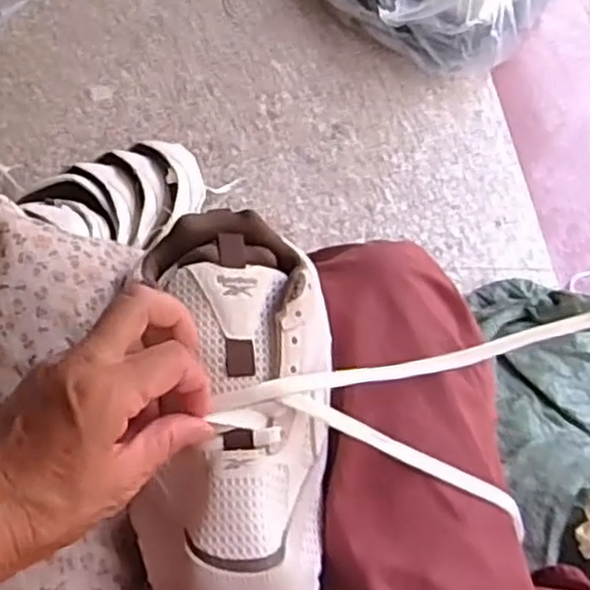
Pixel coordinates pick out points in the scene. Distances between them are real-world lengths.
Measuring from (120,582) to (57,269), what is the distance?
6.62 inches

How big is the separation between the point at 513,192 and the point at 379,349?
0.701 meters

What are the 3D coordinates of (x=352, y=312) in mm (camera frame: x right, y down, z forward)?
(34, 8, 444)

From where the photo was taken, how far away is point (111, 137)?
3.143 feet

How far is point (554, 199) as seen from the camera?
1.074 m

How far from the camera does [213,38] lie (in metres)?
1.078

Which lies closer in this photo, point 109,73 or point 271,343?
point 271,343

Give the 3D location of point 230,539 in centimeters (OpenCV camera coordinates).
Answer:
(-3.3, 11.3, 35.7)

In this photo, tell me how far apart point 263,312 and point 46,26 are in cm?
85.1

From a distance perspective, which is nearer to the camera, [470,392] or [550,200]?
[470,392]

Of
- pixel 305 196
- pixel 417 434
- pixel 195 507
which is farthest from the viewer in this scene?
pixel 305 196

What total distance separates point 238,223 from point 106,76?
691mm

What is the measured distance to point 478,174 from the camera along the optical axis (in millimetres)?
1055

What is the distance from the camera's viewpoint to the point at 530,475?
76.8 centimetres

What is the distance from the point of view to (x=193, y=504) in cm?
37.1

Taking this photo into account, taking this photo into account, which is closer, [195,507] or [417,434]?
[195,507]

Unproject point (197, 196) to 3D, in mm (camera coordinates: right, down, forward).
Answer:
(-119, -121, 837)

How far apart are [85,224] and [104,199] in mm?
48

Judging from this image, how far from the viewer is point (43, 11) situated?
1.029 metres

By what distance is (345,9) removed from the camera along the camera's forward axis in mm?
1081

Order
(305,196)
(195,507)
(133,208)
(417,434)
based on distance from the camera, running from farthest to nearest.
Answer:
(305,196), (133,208), (417,434), (195,507)

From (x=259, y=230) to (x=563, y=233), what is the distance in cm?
74.7

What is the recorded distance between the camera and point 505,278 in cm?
98.4
